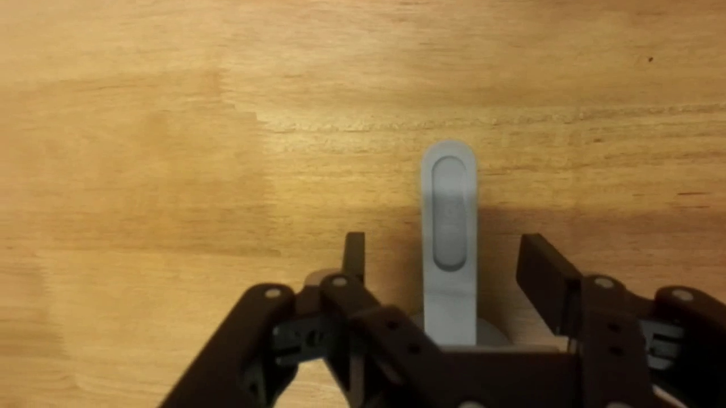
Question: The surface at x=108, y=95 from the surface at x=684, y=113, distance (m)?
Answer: 0.270

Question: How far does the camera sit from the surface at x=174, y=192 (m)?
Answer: 0.224

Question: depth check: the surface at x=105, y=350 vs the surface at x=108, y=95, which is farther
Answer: surface at x=105, y=350

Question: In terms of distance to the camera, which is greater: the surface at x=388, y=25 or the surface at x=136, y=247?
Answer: surface at x=136, y=247

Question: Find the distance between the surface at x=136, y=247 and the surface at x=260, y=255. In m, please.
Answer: 0.074

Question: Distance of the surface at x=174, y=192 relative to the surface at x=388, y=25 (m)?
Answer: 0.140

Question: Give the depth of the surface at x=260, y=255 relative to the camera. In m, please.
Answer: 0.227

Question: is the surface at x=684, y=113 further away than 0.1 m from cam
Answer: Yes

